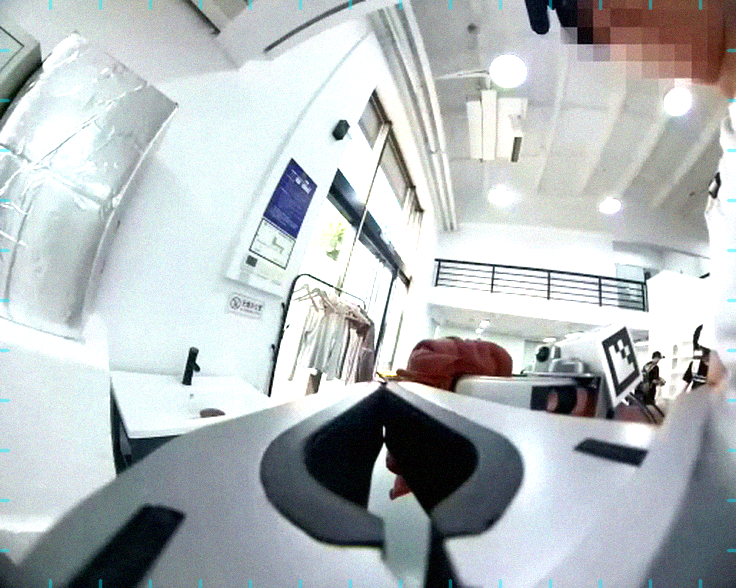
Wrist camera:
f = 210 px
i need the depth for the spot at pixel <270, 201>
116.0 cm
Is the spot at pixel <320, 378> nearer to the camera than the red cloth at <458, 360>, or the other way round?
The red cloth at <458, 360>
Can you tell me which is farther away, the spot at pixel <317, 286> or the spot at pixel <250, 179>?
The spot at pixel <317, 286>
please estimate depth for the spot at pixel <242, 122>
89.0 cm
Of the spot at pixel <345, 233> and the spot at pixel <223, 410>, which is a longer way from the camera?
The spot at pixel <345, 233>
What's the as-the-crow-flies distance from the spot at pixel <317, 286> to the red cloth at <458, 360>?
155.1 cm
